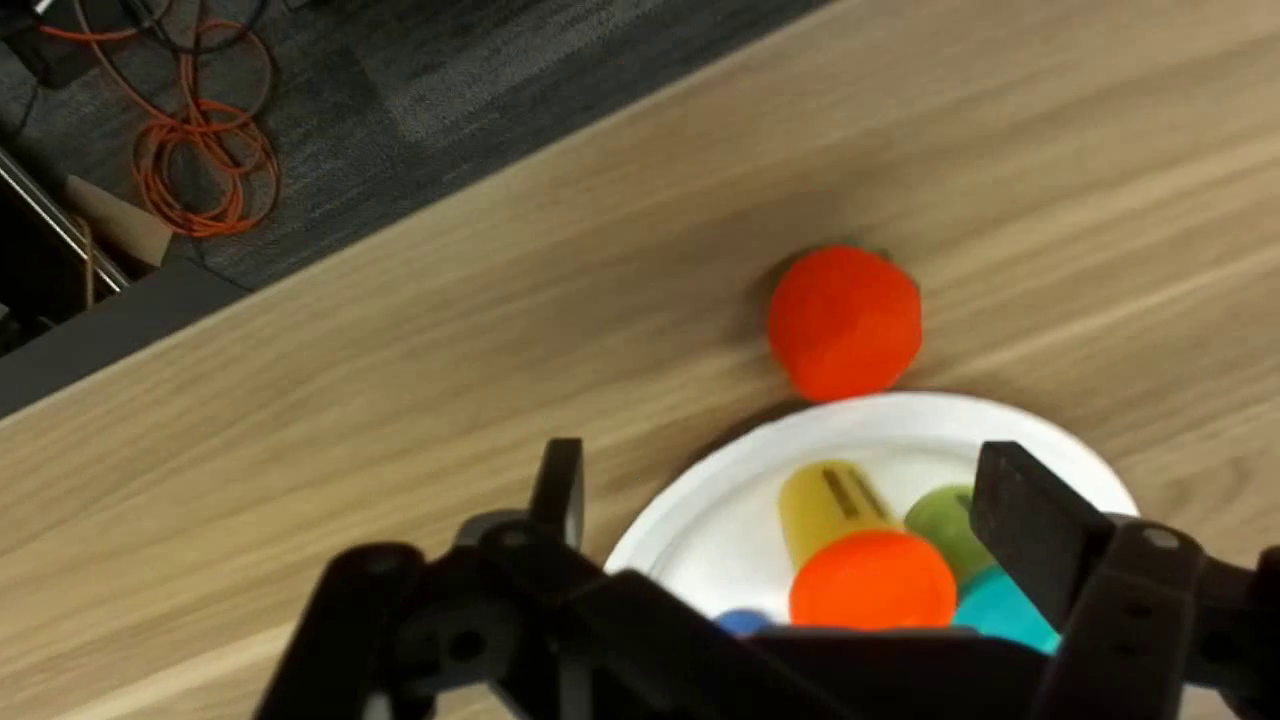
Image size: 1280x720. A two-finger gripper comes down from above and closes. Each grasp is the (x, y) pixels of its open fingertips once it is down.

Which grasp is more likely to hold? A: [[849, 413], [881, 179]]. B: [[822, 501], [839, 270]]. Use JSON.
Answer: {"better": "A", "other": "blocked"}

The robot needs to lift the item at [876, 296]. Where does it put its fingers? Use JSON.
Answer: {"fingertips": [[746, 367], [926, 240]]}

